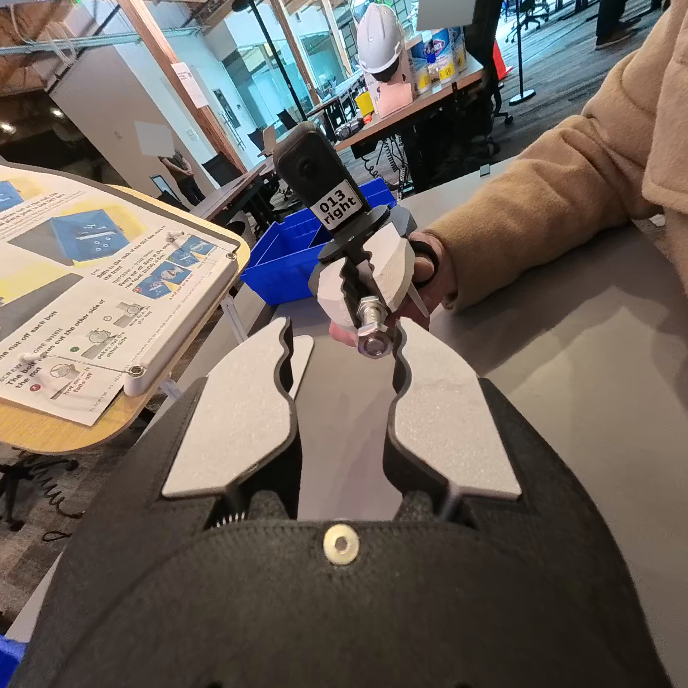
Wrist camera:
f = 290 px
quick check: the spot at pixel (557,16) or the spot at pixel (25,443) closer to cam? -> the spot at pixel (25,443)
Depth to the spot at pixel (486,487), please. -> 61 millimetres
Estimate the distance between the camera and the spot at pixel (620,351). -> 263 millimetres
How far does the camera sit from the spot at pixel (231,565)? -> 46 millimetres
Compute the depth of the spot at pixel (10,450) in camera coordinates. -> 2749 millimetres
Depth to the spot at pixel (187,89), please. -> 3483 millimetres
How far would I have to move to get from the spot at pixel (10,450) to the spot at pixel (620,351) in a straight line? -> 4350 millimetres
